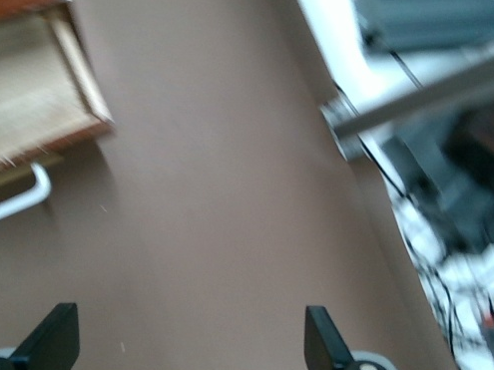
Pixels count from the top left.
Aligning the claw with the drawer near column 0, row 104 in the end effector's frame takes 22 centimetres left and 11 centimetres up.
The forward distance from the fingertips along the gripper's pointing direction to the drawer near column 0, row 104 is 26 centimetres.
